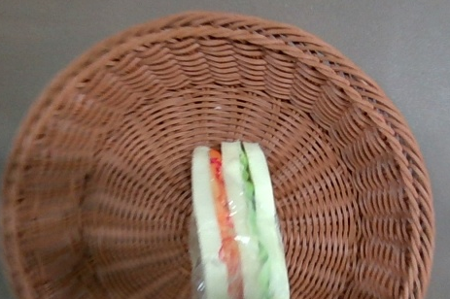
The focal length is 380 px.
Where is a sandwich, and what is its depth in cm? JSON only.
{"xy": [240, 269], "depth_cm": 20.8}
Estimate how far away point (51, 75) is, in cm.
28.9
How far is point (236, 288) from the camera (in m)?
0.21
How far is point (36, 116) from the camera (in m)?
0.24
